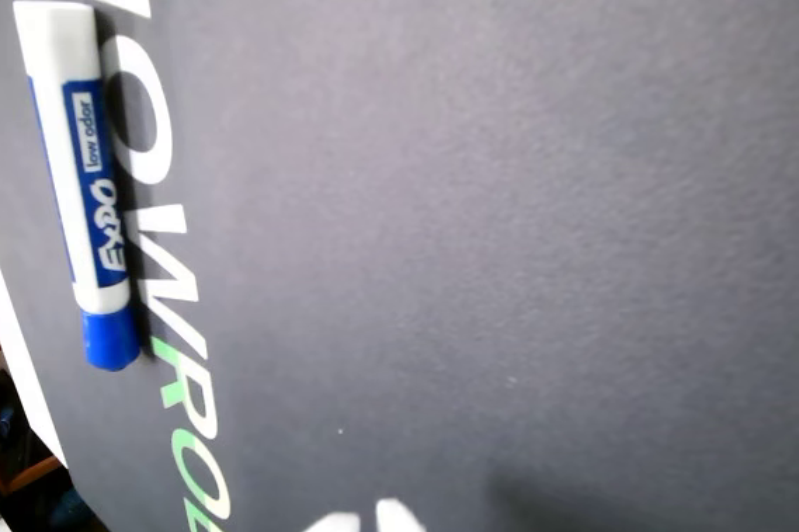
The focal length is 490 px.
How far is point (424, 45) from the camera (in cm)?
7.5
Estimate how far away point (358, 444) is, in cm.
11.8
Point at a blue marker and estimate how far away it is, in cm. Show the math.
Location: (83, 184)
Endpoints: (53, 2), (106, 369)
Size in the image = sqrt((106 - 53)**2 + (369 - 2)**2) = 371 px
Physical size ~ 11.5 cm
Depth = focal length * physical size / size in the image = 490 * 11.5 / 371 = 15.2 cm
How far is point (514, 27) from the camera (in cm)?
6.6
